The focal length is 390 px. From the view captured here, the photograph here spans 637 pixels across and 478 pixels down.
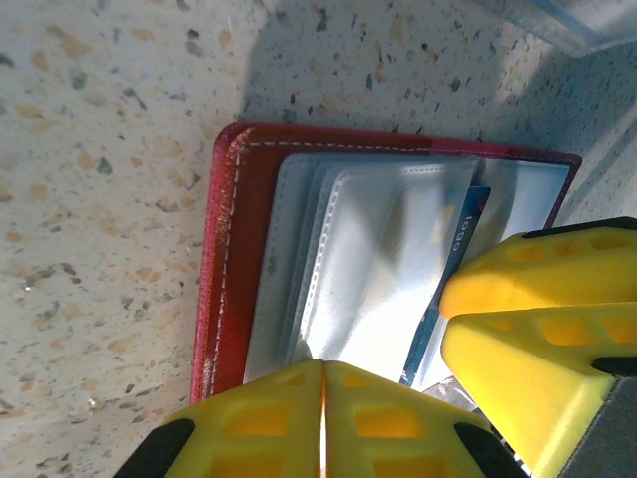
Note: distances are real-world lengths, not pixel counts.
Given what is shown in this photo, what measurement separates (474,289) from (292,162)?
0.279 ft

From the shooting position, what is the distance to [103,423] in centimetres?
7.7

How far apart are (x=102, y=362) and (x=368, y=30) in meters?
0.081

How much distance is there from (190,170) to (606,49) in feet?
0.535

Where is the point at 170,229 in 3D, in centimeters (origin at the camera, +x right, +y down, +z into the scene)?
(-2.6, -0.2, 6.8)

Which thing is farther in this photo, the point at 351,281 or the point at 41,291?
the point at 351,281

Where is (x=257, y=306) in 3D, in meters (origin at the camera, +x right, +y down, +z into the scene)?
(-0.012, 0.013, 0.077)

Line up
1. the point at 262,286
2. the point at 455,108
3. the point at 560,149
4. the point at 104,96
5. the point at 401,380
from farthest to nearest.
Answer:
1. the point at 560,149
2. the point at 401,380
3. the point at 455,108
4. the point at 262,286
5. the point at 104,96

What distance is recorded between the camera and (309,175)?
70mm

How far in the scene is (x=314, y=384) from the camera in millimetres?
75

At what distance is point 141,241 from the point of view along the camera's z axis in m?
0.066

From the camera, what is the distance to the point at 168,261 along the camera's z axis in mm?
71

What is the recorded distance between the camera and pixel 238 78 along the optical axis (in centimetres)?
6.4

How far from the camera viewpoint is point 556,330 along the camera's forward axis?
0.095 metres

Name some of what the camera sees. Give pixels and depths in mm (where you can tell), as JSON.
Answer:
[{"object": "speckled table", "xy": [110, 199], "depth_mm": 60}, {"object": "clear sleeves", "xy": [368, 270]}, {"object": "card holder", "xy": [243, 258], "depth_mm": 71}]

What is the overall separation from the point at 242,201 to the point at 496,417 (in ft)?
0.282

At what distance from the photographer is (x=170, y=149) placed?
0.204ft
